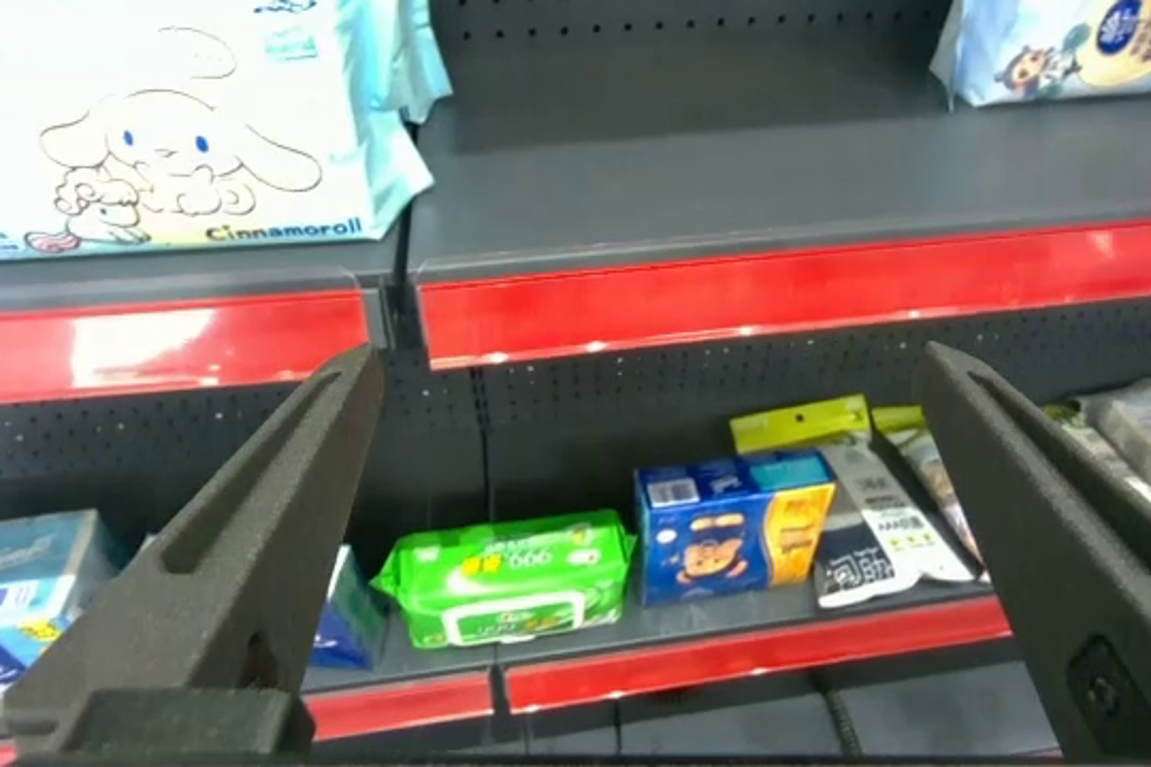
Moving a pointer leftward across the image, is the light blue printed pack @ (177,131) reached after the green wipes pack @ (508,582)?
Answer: yes
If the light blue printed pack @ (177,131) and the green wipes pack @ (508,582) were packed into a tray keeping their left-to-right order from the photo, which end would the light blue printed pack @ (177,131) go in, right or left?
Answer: left
